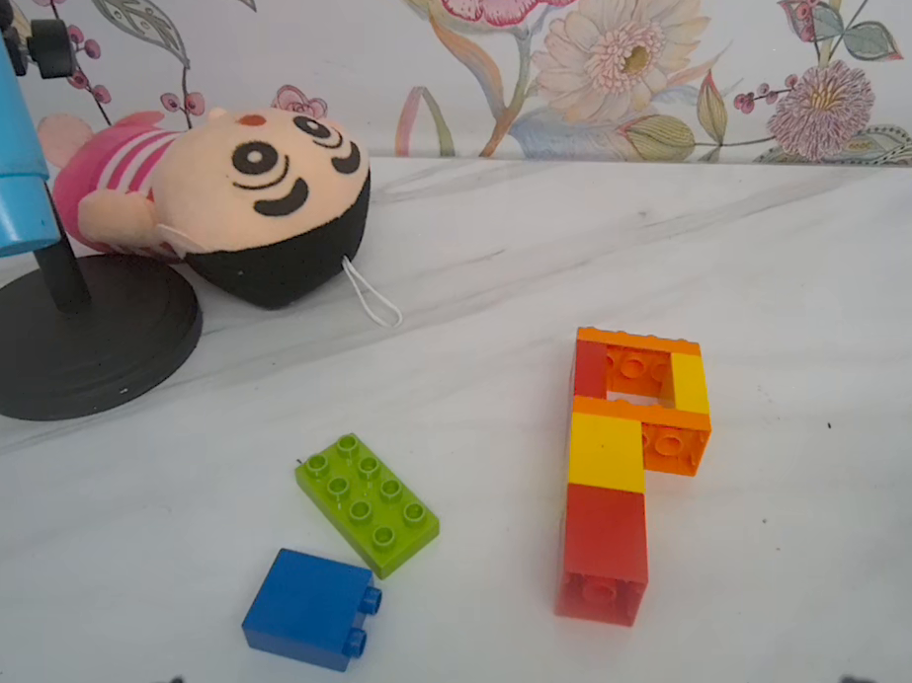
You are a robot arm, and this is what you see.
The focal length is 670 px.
Suppose two grippers wait at opposite side edges of the image. Which one, right or left, has the shorter reach to the black round stand at pixel <83, 335>?
Left.

When the plush doll is dragged toward the photo's centre, which side of it trails, left or right?
Left.

Trimming the image from the top edge downward, which of the small green brick at pixel <373, 507> or the plush doll stays visible longer?
The small green brick.

